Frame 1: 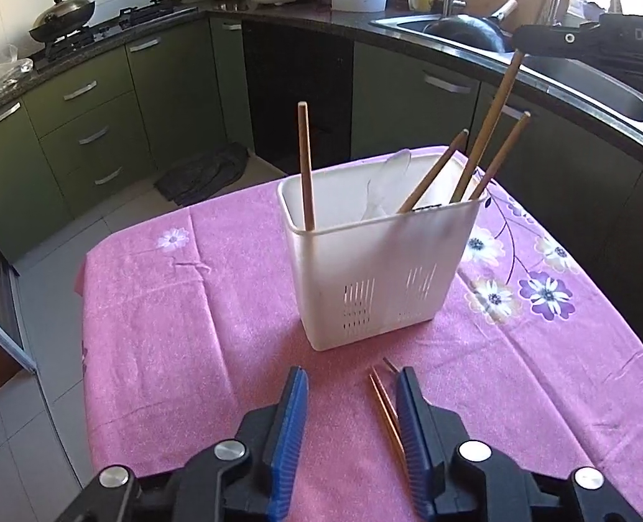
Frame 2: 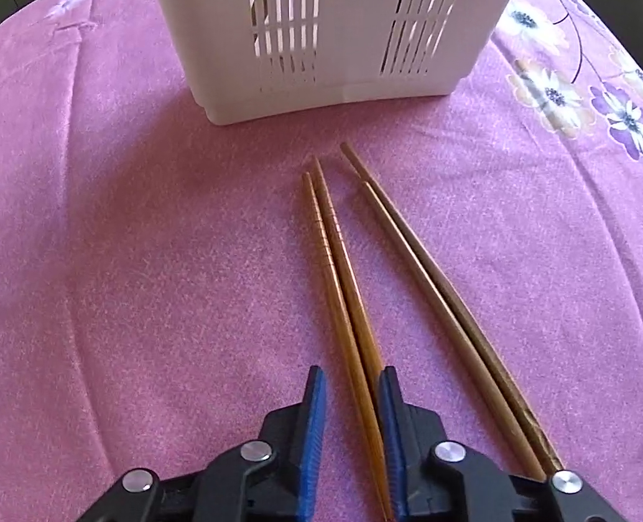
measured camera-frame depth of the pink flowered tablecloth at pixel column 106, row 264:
153 millimeters.
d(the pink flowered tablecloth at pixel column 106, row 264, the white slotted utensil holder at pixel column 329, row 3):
140 millimeters.
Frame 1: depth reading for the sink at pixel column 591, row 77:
817 millimeters.
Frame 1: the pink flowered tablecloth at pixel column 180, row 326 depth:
377 millimeters.
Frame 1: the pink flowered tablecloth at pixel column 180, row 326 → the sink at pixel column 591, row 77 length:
1191 millimeters.
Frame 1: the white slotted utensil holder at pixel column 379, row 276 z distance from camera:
287 millimeters.
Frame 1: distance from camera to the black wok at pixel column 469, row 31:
866 millimeters.
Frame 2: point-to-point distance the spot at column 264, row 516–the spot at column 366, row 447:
84 millimeters.
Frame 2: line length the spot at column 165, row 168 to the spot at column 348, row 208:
88 millimeters.
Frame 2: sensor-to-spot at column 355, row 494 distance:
128 millimeters.
